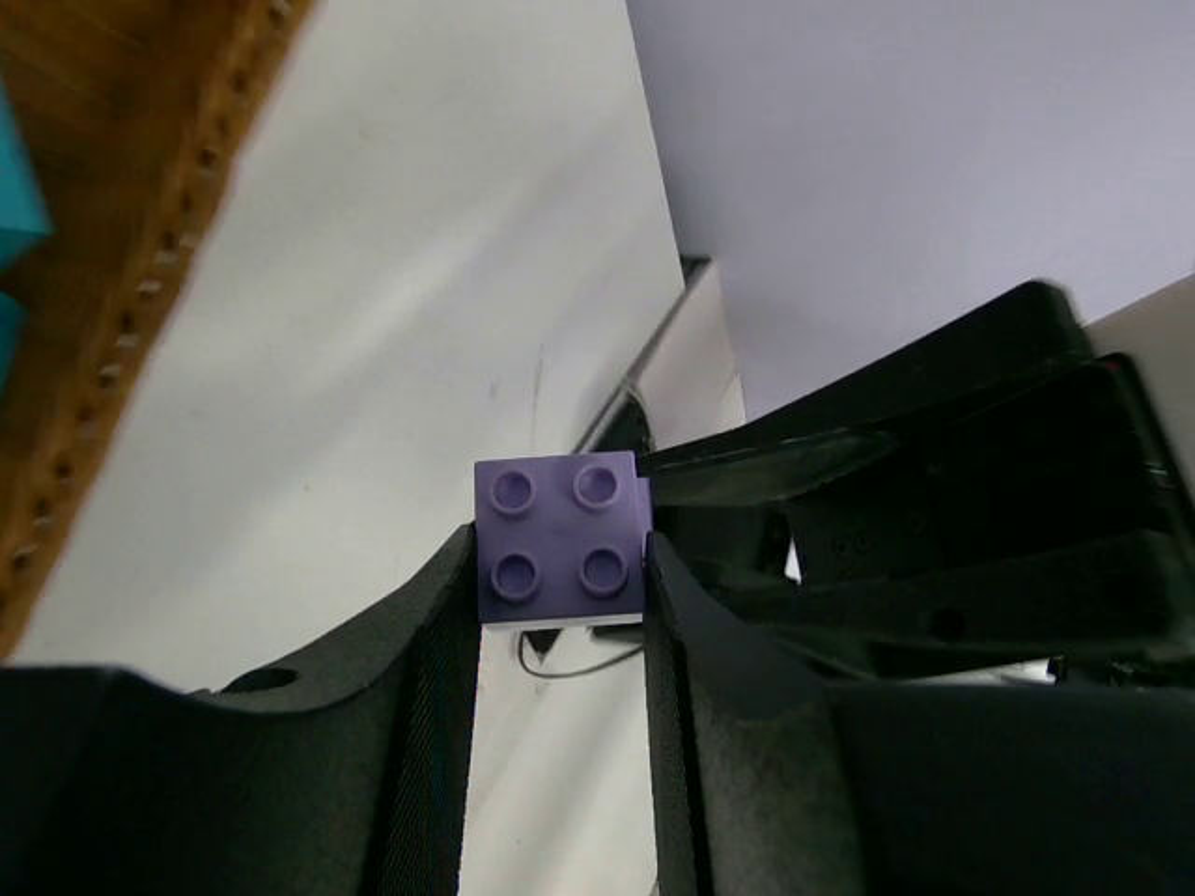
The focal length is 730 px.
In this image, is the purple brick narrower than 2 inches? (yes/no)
yes

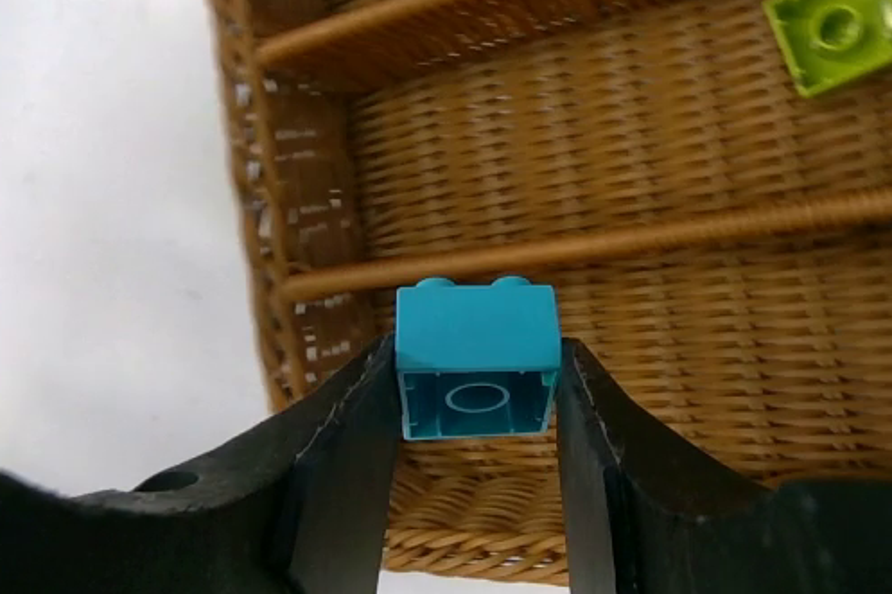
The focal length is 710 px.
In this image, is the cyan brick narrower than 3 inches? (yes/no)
yes

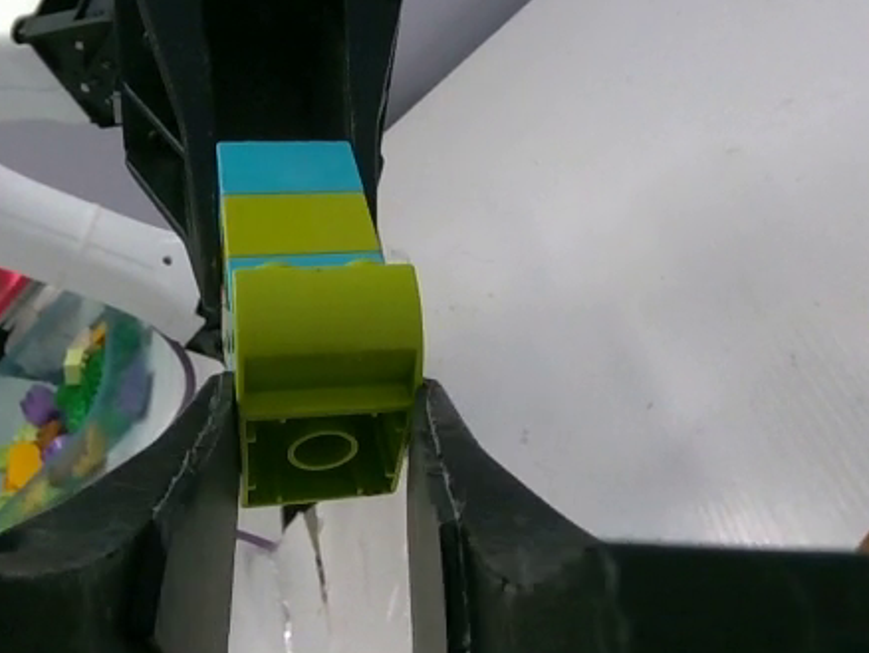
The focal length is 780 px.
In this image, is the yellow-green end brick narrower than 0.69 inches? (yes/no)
no

